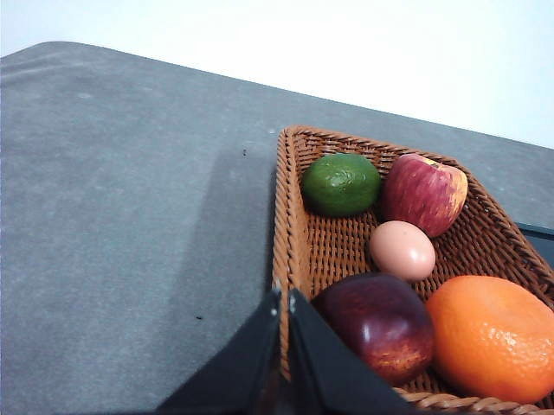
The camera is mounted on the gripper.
### Find the real distance, not the image one, between point (67, 41) and the green fruit located at (341, 184).
a: 59.2 cm b: 30.4 cm c: 115.2 cm d: 15.6 cm
a

### What depth would a depth sensor at the camera report for the egg located at (402, 250)?
a: 18.0 cm b: 45.2 cm c: 28.5 cm
c

### Which has the larger depth value, the red apple located at (424, 194) or the orange fruit located at (492, 337)?
a: the red apple b: the orange fruit
a

### Nearer to camera: the dark red fruit located at (381, 325), or the green fruit located at (341, 184)?
a: the dark red fruit b: the green fruit
a

